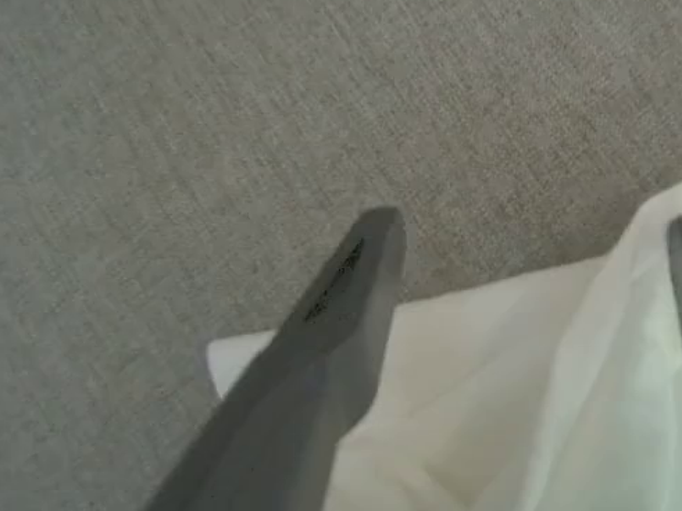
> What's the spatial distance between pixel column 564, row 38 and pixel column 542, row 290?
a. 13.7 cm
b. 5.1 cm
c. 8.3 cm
b.
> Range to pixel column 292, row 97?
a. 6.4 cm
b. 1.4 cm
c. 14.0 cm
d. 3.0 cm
c.
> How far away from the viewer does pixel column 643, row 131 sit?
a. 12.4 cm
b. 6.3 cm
a.
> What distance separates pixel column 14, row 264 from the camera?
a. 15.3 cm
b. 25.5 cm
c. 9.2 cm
a.
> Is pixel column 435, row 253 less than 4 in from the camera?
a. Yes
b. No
b.
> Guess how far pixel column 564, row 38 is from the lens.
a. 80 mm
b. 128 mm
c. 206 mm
b.
